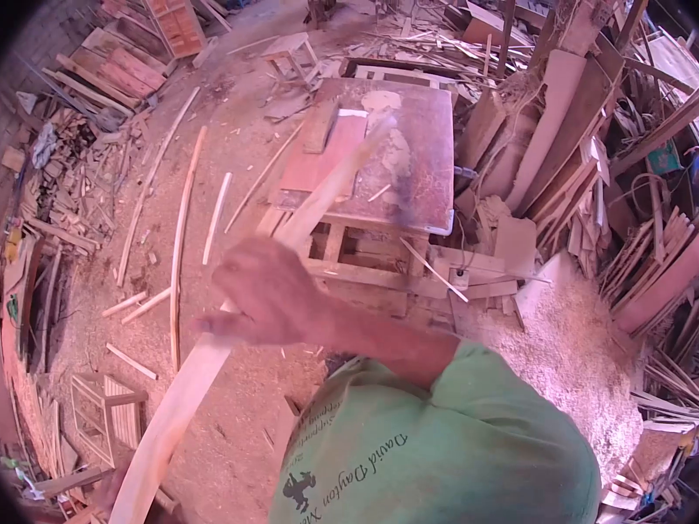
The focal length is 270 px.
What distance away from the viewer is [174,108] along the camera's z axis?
206.2 centimetres

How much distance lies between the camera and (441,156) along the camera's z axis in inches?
32.34

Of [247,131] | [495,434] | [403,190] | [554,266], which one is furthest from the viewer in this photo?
[247,131]

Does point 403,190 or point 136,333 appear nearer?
point 403,190

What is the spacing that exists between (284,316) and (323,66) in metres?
2.438

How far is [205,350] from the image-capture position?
0.752 ft

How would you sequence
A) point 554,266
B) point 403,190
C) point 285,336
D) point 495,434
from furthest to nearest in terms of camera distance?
point 554,266, point 403,190, point 285,336, point 495,434

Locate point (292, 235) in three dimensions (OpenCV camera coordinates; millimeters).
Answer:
(-73, -34, 336)

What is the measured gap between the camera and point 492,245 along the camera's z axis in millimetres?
1285

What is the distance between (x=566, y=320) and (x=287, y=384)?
1707 mm

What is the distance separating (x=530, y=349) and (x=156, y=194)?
2911 mm

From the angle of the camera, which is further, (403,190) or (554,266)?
(554,266)

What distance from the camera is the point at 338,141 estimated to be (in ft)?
2.830

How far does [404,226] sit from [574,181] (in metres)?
0.880

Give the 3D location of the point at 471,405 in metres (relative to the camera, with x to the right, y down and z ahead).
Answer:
(0.125, 0.147, 0.227)

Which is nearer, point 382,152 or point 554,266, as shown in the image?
point 382,152

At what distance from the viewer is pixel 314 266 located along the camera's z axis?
0.852 metres

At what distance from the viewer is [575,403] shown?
833 mm

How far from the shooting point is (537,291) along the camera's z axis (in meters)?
1.258

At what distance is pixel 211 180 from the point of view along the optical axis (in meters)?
1.778

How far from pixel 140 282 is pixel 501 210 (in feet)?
8.332

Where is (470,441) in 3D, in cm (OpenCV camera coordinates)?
(9.7, 14.5, 16.4)

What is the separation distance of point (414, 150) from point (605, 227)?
154.0cm
